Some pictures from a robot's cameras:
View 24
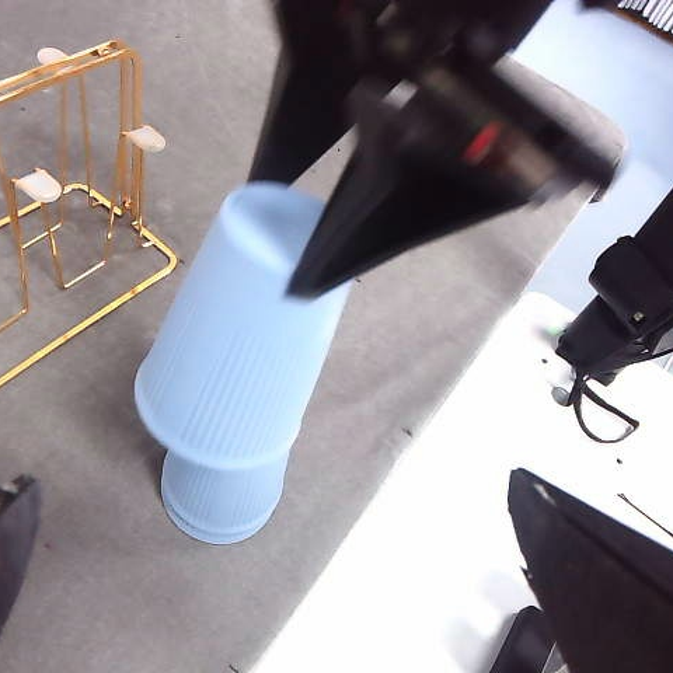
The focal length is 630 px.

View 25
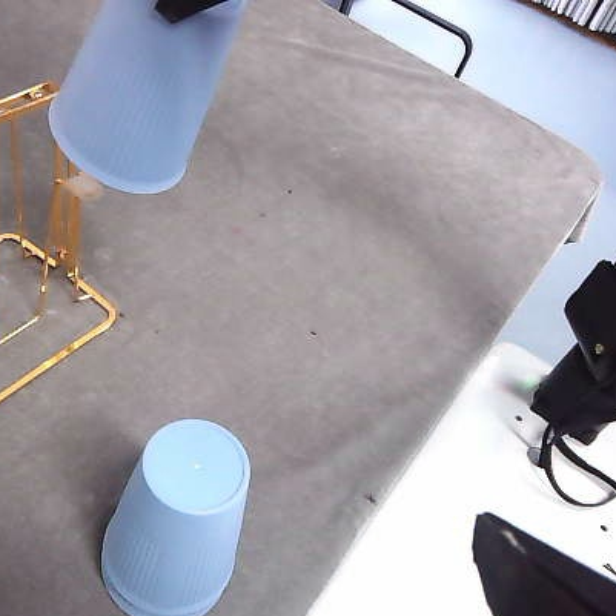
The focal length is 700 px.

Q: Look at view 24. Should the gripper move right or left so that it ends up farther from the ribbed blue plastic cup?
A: right
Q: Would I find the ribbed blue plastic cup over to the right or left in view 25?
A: left
